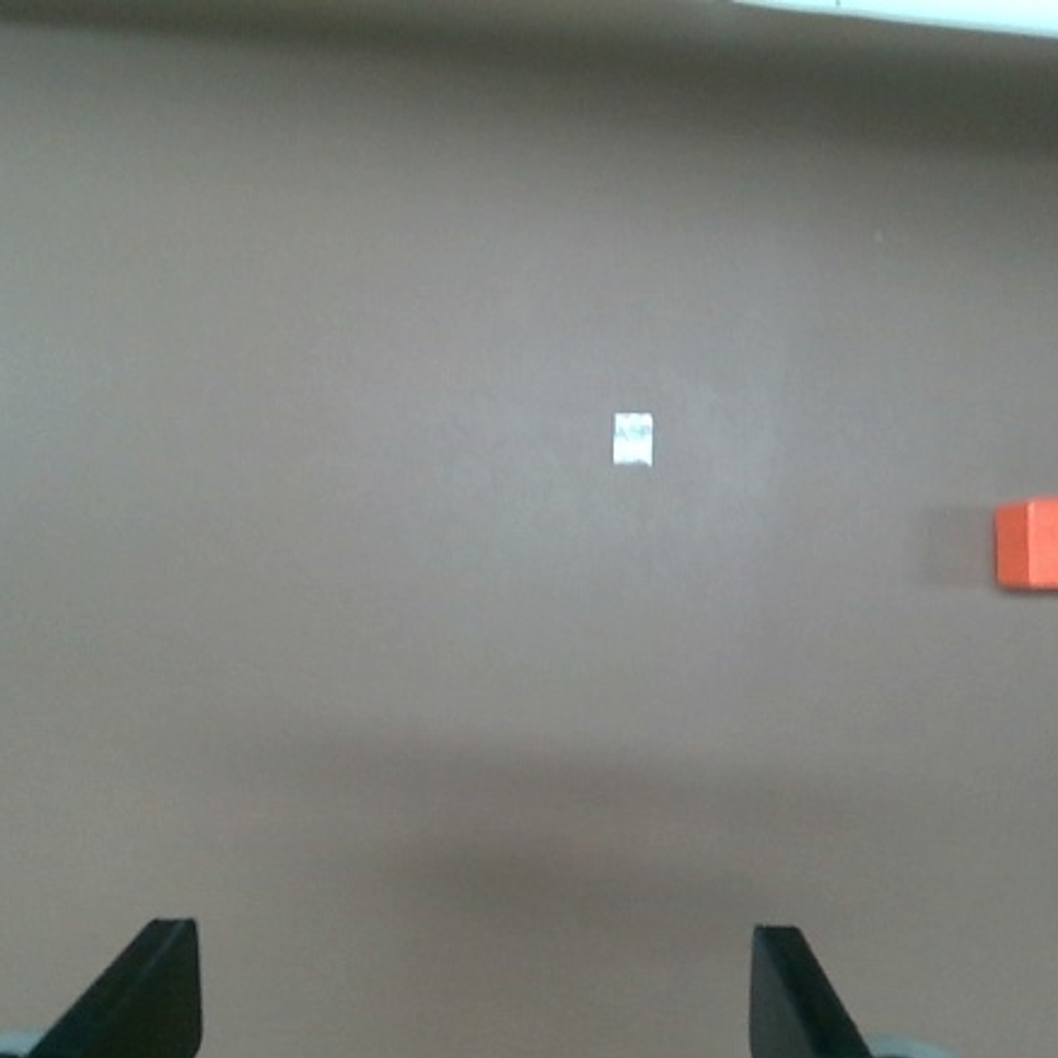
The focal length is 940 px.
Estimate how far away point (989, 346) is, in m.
0.575
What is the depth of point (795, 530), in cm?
58.7
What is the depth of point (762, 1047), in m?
0.142
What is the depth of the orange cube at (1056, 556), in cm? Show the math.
True span ≈ 5.3 cm
Opposite edges: (1056, 498), (1056, 590)
Span in pixels = 590 - 498 = 92 px
Distance = focal length · true span / span in pixels = 940 · 5.3 / 92 = 54.2 cm
